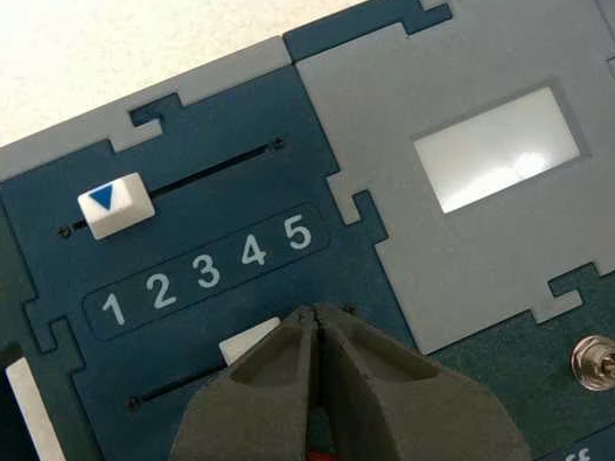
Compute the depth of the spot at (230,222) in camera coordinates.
Looks like 6.0 in.
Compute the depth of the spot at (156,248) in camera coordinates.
Looks like 5.9 in.
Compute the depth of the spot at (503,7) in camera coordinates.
Looks like 6.5 in.
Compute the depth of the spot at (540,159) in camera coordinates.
Looks like 6.4 in.
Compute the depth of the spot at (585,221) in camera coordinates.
Looks like 6.3 in.
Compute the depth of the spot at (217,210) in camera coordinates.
Looks like 6.0 in.
